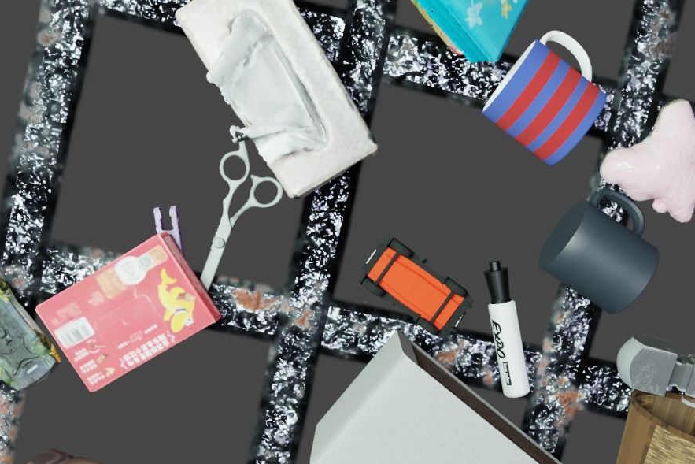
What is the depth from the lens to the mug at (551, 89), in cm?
62.4
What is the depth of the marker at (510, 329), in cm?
66.4
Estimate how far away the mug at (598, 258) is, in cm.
64.5
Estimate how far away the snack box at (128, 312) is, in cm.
62.9
